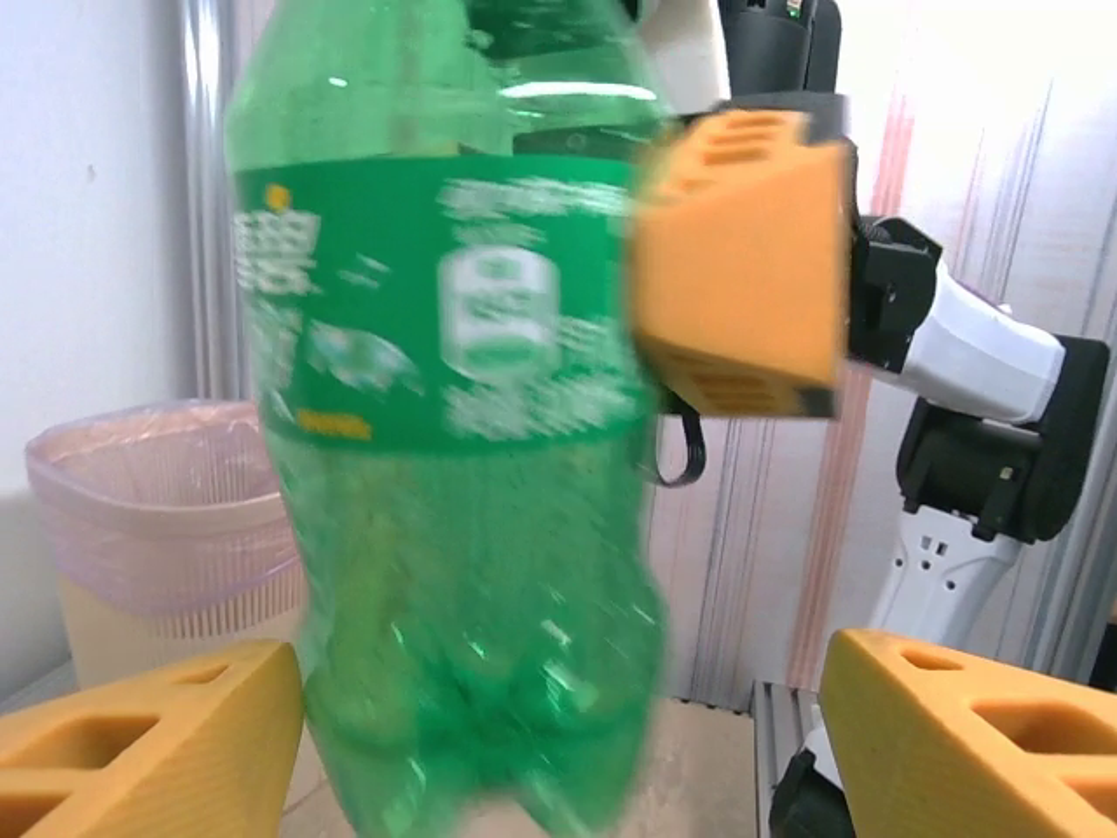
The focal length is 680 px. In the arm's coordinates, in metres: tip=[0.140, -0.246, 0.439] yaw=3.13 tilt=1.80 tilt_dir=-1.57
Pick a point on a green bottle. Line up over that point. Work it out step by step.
Green bottle: at (456, 138)
Where the gripper would land: (557, 663)
Error right in the image ≈ -0.016 m
Error up in the image ≈ -0.001 m
Image right, in the arm's axes = (cos(yaw), sin(yaw)) = (cos(3.13), sin(3.13)) = (-1.000, 0.012)
Image up, in the arm's axes = (-sin(yaw), cos(yaw)) = (-0.012, -1.000)
Move = error right * image right + error up * image up = -0.016 * (-1.000, 0.012) + (-0.001) * (-0.012, -1.000) = (0.016, 0.001) m
Goal = tip + move = (0.140, -0.246) + (0.016, 0.001) = (0.156, -0.245) m
Length of the move = sqrt(0.016^2 + 0.001^2) = 0.016 m
Lined up before the move (within 0.02 m)? 0.016 < 0.02, so yes
